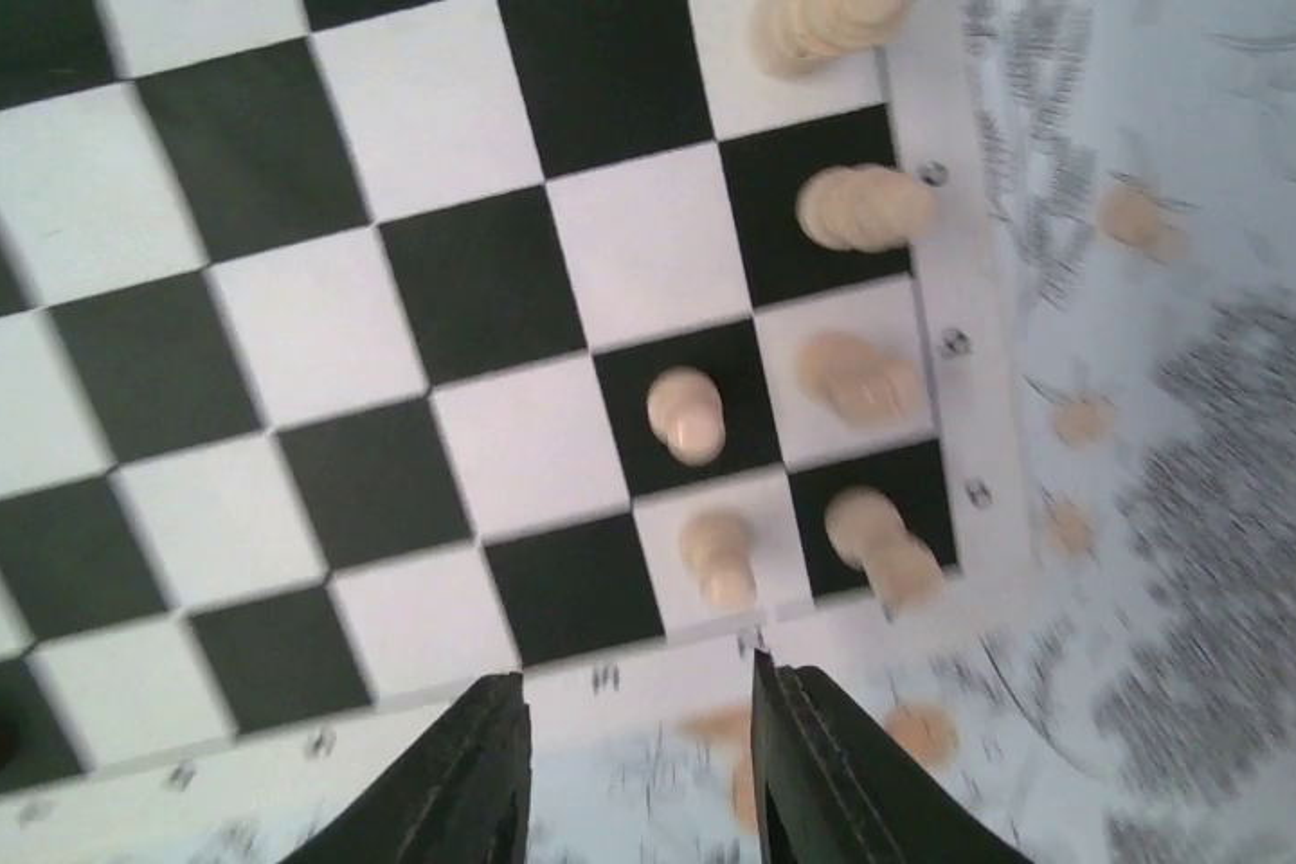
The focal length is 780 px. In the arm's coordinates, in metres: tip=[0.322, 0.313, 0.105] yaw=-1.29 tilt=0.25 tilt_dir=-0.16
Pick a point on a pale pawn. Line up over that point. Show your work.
Pale pawn: pixel (684, 405)
Going straight down, the gripper lands at: (622, 501)
Offset right in the image ~ 0.014 m
Offset up in the image ~ 0.025 m
Image right, in the arm's axes = (cos(yaw), sin(yaw)) = (cos(-1.29), sin(-1.29)) = (0.277, -0.961)
Image up, in the arm's axes = (-sin(yaw), cos(yaw)) = (0.961, 0.277)
Move = offset right * image right + offset up * image up = 0.014 * (0.277, -0.961) + 0.025 * (0.961, 0.277) = (0.028, -0.007) m
Goal = tip + move = (0.322, 0.313) + (0.028, -0.007) = (0.350, 0.306) m
Length of the move = sqrt(0.028**2 + (-0.007)**2) = 0.029 m
Lined up already (within 0.02 m)? 0.029 >= 0.02, so no
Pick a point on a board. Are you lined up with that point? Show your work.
Board: pixel (312, 251)
Going straight down, the gripper lands at: (622, 501)
Offset right in the image ~ -0.064 m
Offset up in the image ~ 0.058 m
Image right, in the arm's axes = (cos(yaw), sin(yaw)) = (cos(-1.29), sin(-1.29)) = (0.277, -0.961)
Image up, in the arm's axes = (-sin(yaw), cos(yaw)) = (0.961, 0.277)
Move = offset right * image right + offset up * image up = -0.064 * (0.277, -0.961) + 0.058 * (0.961, 0.277) = (0.038, 0.078) m
Goal = tip + move = (0.322, 0.313) + (0.038, 0.078) = (0.360, 0.391) m
Length of the move = sqrt(0.038**2 + 0.078**2) = 0.087 m
Lined up (within 0.02 m)? 0.087 >= 0.02, so no
